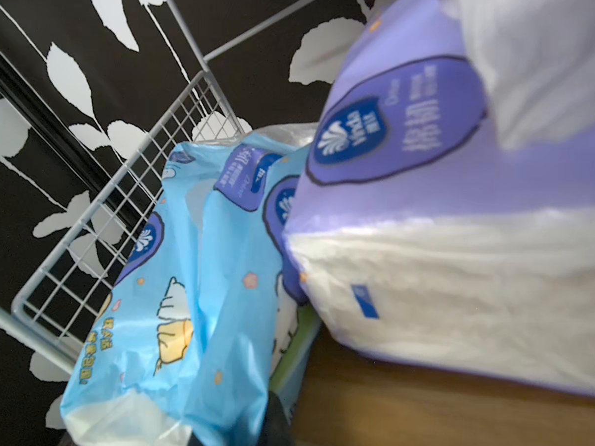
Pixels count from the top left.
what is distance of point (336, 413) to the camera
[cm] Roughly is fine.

Somewhere near 11cm.

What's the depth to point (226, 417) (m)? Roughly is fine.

It's 0.07m away.

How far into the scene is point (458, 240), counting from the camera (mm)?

67mm.

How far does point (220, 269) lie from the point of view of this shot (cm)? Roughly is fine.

About 10cm.

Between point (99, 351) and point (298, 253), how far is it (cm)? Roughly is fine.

About 8cm, straight-line.

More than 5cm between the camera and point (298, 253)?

Yes.

